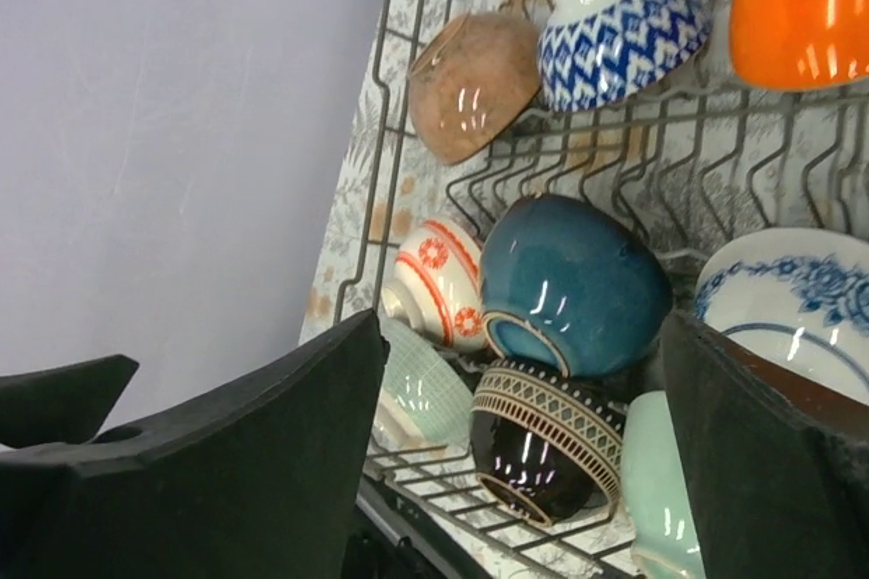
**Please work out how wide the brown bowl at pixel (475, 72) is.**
Around 11 cm across.

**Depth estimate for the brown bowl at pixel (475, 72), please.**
The depth is 41 cm.

